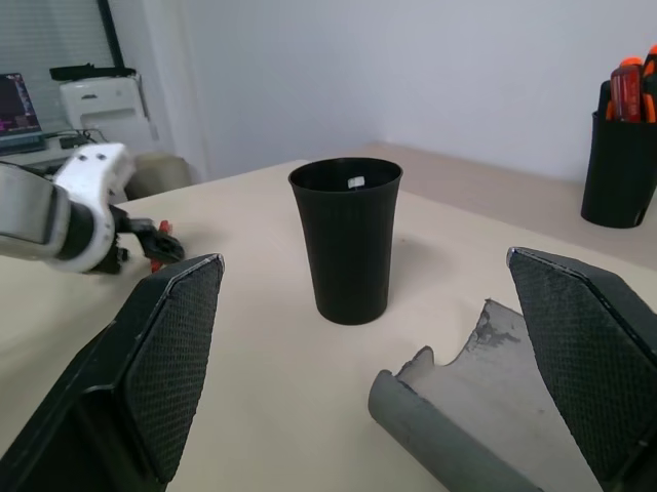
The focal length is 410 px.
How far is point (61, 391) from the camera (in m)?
0.06
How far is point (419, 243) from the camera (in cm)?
43.1
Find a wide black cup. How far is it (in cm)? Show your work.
Position in the image: (350, 286)
Edge pixels: (345, 158), (345, 324)
Size in pixels = 324 - 158 = 166 px
True size ~ 13.3 cm
Distance from the camera = focal length * true size / size in pixels = 410 * 13.3 / 166 = 32.8 cm
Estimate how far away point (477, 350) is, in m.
0.28
